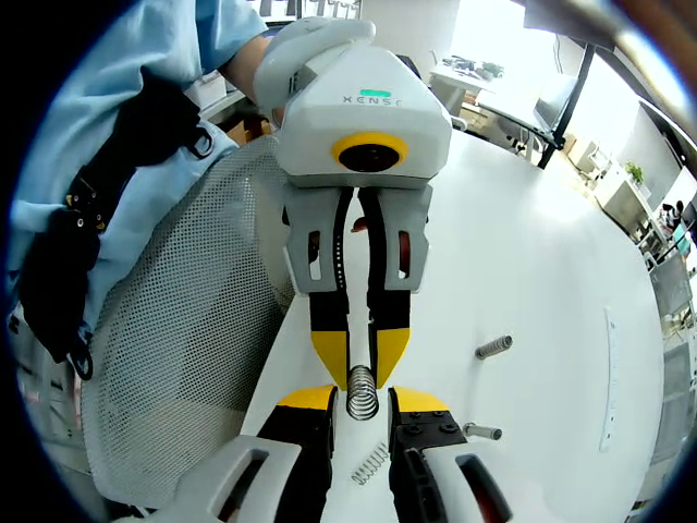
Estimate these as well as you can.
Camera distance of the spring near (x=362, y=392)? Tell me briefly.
The camera is 108 mm from the spring near (x=362, y=392).
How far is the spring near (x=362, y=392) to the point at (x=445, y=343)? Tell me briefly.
About 167 mm, straight-line.
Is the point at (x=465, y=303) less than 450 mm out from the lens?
yes
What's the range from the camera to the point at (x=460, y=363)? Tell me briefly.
Roughly 231 mm from the viewpoint.
